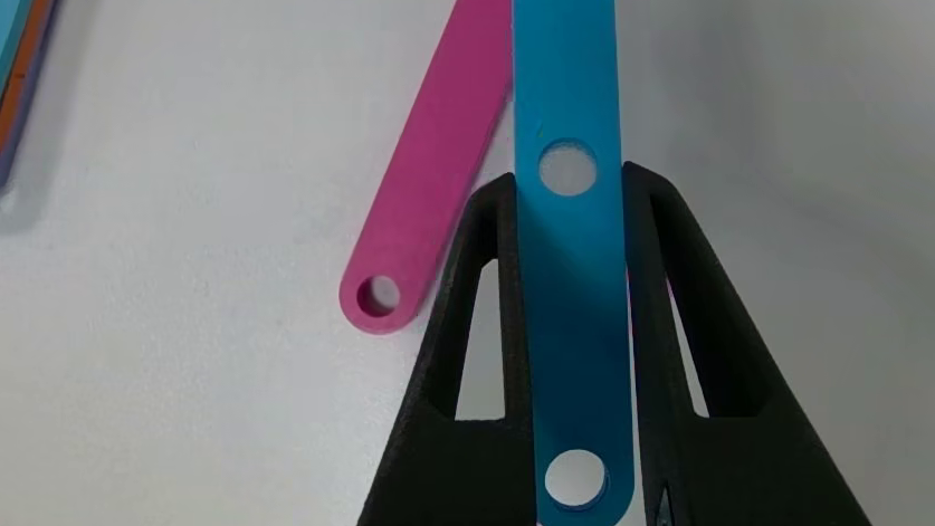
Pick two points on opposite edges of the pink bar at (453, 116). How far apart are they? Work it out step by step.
Actual size ~ 1.8 cm
Endpoints: (416, 101), (493, 133)
Apparent size = sqrt((493 - 416)**2 + (133 - 101)**2) = 83 px
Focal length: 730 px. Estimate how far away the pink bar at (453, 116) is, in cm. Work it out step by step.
Distance from the camera = focal length * actual size / apparent size = 730 * 1.8 / 83 = 15.8 cm
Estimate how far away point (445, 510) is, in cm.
7.7
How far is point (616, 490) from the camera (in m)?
0.12
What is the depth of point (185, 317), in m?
0.17
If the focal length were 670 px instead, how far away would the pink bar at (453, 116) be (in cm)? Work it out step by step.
Distance from the camera = focal length * actual size / apparent size = 670 * 1.8 / 83 = 14.5 cm
